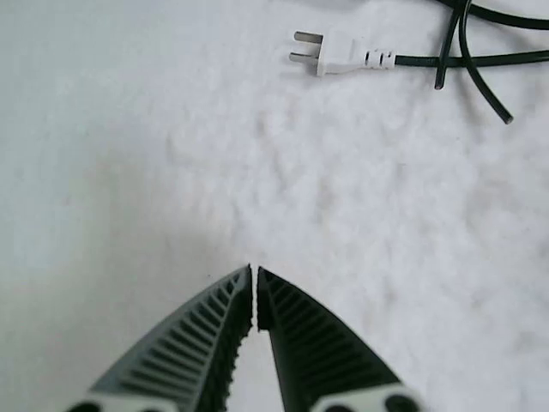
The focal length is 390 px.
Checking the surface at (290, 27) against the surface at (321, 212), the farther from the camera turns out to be the surface at (290, 27).
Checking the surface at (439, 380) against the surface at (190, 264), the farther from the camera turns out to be the surface at (190, 264).
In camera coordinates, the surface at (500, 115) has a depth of 17.0 centimetres.
